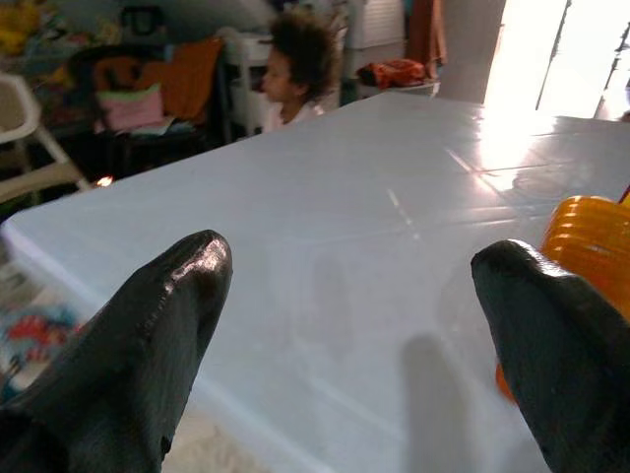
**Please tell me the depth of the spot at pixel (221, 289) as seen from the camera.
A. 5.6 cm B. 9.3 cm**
B. 9.3 cm

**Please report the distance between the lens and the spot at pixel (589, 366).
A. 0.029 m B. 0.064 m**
B. 0.064 m

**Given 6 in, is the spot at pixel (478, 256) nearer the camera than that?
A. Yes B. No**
A. Yes

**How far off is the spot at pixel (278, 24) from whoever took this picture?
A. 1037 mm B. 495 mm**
A. 1037 mm

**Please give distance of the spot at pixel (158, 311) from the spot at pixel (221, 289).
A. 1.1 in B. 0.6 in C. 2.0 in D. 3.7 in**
A. 1.1 in

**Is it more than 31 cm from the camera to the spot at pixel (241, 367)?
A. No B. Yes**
A. No

